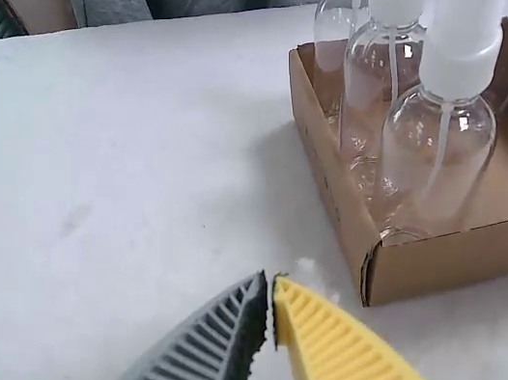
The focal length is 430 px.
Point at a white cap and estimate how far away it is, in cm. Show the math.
Pixel: (461, 37)
Edge pixels: (431, 26), (501, 38)
Size in the image = sqrt((501 - 431)^2 + (38 - 26)^2) = 71 px
True size ≈ 2.2 cm
Depth = focal length * true size / size in the image = 430 * 2.2 / 71 = 13.3 cm
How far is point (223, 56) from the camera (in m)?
0.400
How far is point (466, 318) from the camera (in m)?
0.215
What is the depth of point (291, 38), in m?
0.417
